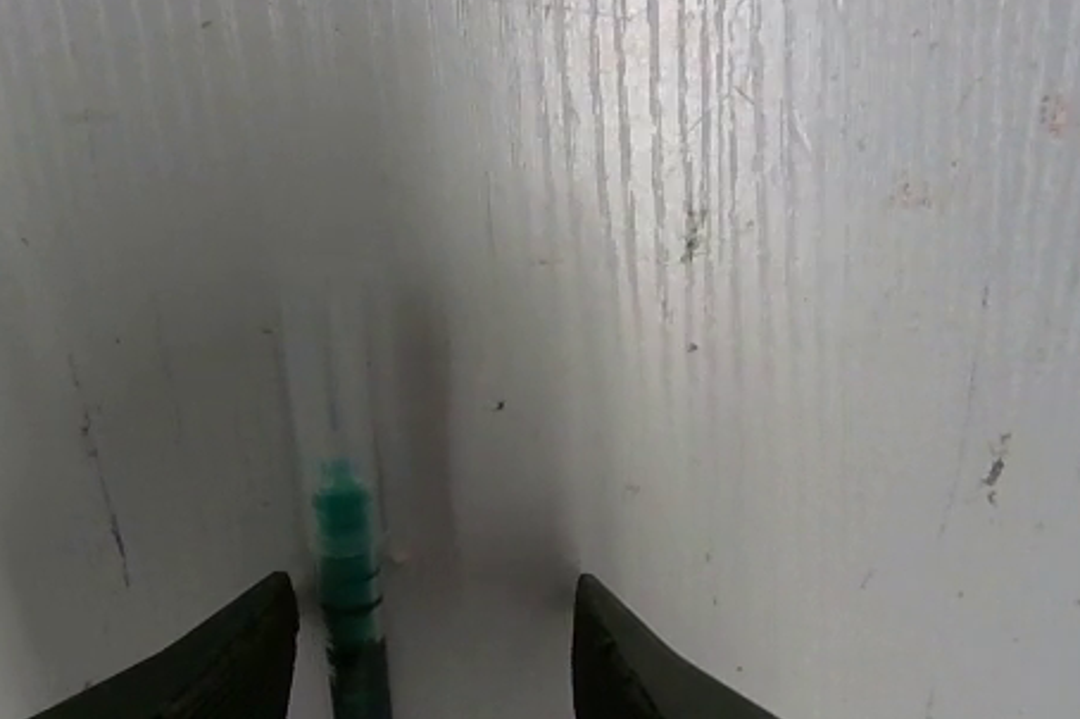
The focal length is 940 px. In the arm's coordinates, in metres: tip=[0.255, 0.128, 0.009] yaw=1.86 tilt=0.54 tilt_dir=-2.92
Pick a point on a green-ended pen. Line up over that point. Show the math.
Green-ended pen: at (322, 315)
Spot straight below the gripper: (430, 591)
Offset right in the image: about -0.015 m
Offset up in the image: about 0.044 m
Image right, in the arm's axes = (cos(yaw), sin(yaw)) = (cos(1.86), sin(1.86)) = (-0.285, 0.958)
Image up, in the arm's axes = (-sin(yaw), cos(yaw)) = (-0.958, -0.285)
Move = offset right * image right + offset up * image up = -0.015 * (-0.285, 0.958) + 0.044 * (-0.958, -0.285) = (-0.038, -0.027) m
Target = tip + move = (0.255, 0.128) + (-0.038, -0.027) = (0.217, 0.101) m
Distance to move = sqrt((-0.038)^2 + (-0.027)^2) = 0.047 m
Lined up before moving (within 0.02 m)? 0.047 >= 0.02, so no
